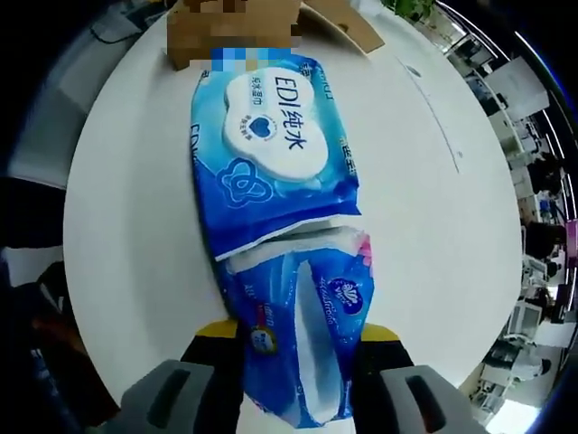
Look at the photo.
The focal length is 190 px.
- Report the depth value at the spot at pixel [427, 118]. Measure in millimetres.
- 212 mm
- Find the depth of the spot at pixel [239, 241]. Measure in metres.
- 0.100 m
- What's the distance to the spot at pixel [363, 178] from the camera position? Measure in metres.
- 0.167 m
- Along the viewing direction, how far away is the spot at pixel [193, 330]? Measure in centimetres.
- 12.3 cm
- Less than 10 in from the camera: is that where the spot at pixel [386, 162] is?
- Yes
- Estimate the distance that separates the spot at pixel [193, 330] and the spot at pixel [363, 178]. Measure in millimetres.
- 199 mm
